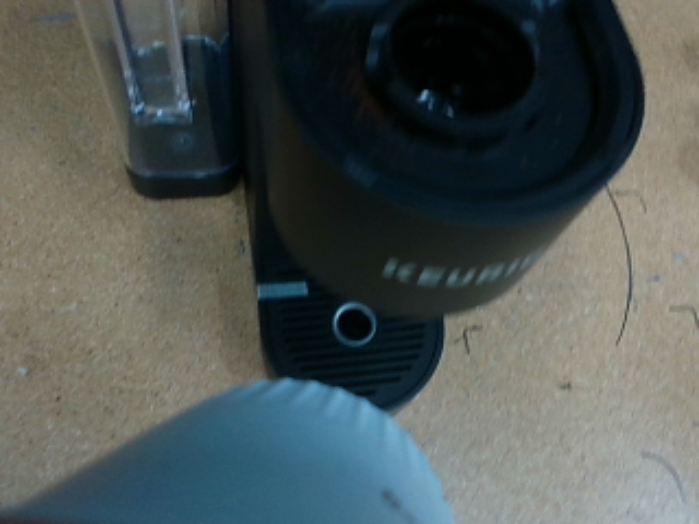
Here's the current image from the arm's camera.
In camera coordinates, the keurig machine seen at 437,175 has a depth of 20.0cm.
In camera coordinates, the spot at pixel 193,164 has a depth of 45.2cm.
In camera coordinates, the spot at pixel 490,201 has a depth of 19.3cm.
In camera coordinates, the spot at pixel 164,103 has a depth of 32.2cm.
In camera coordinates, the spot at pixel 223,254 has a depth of 46.6cm.
